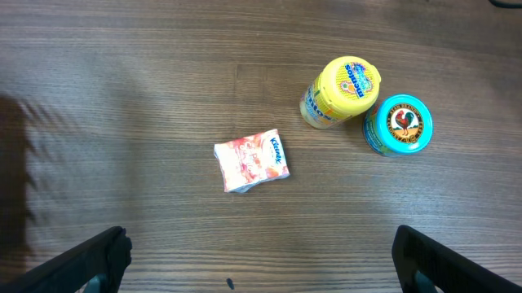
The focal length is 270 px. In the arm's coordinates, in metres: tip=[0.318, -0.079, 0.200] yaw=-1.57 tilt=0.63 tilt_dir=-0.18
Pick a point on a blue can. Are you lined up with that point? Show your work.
Blue can: pixel (397, 127)
Going straight down, the gripper lands at: (235, 206)
Error right in the image ≈ 0.186 m
Error up in the image ≈ 0.094 m
Image right, in the arm's axes = (cos(yaw), sin(yaw)) = (cos(-1.57), sin(-1.57)) = (0.001, -1.000)
Image up, in the arm's axes = (-sin(yaw), cos(yaw)) = (1.000, 0.001)
Move = error right × image right + error up × image up = 0.186 × (0.001, -1.000) + 0.094 × (1.000, 0.001) = (0.094, -0.186) m
Target = tip + move = (0.318, -0.079) + (0.094, -0.186) = (0.412, -0.265) m
Distance to move = √(0.094² + (-0.186)²) = 0.208 m
Lined up (within 0.02 m)? 0.208 ≥ 0.02, so no
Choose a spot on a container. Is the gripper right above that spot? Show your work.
Container: pixel (339, 96)
Going straight down, the gripper lands at: (235, 206)
Error right in the image ≈ 0.088 m
Error up in the image ≈ 0.104 m
Image right, in the arm's axes = (cos(yaw), sin(yaw)) = (cos(-1.57), sin(-1.57)) = (0.001, -1.000)
Image up, in the arm's axes = (-sin(yaw), cos(yaw)) = (1.000, 0.001)
Move = error right × image right + error up × image up = 0.088 × (0.001, -1.000) + 0.104 × (1.000, 0.001) = (0.104, -0.088) m
Target = tip + move = (0.318, -0.079) + (0.104, -0.088) = (0.422, -0.167) m
Distance to move = √(0.104² + (-0.088)²) = 0.136 m
Lined up (within 0.02 m)? 0.136 ≥ 0.02, so no
